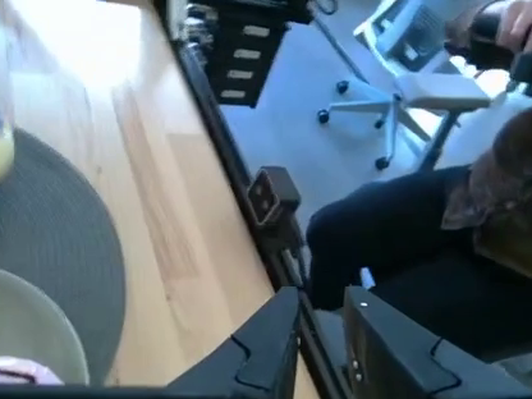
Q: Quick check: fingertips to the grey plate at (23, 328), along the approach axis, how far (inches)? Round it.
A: 5 in
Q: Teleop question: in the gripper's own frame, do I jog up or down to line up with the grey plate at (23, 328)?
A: down
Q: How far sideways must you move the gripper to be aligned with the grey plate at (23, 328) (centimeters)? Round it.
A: 17 cm left
